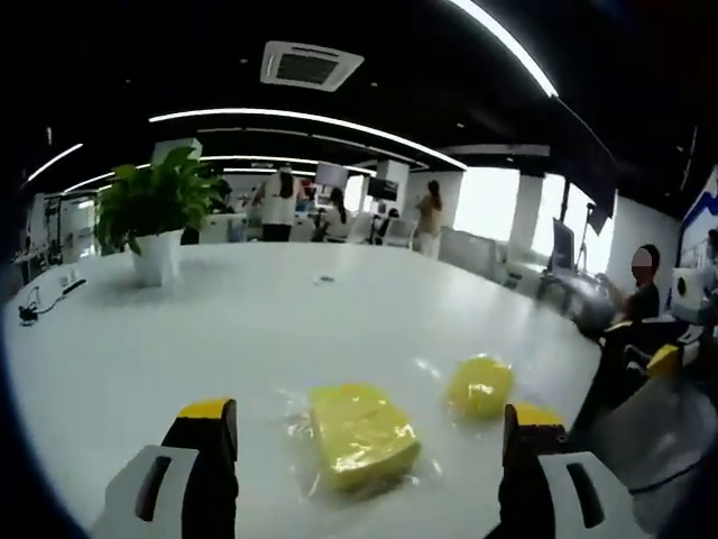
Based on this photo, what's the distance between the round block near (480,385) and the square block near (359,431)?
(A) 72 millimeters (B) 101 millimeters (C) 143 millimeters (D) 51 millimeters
(C)
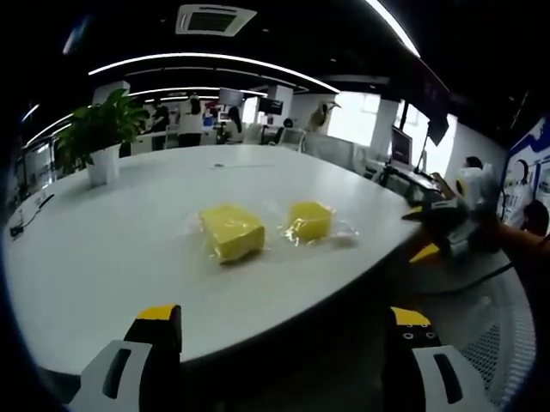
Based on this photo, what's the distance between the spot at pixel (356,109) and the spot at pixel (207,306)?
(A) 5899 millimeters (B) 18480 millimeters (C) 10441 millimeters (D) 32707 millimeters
(A)
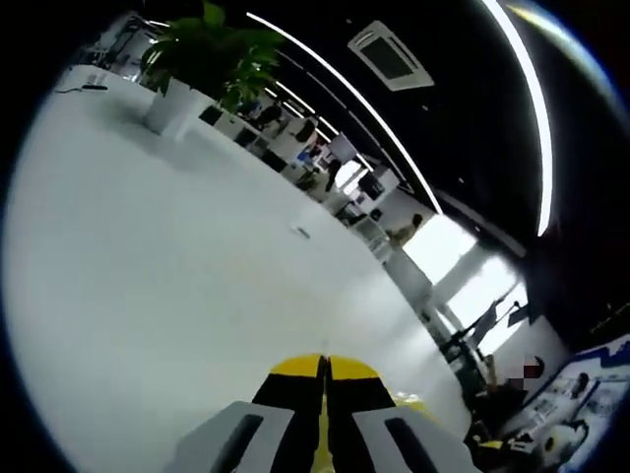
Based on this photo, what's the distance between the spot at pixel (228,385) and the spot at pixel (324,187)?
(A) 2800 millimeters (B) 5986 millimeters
(A)
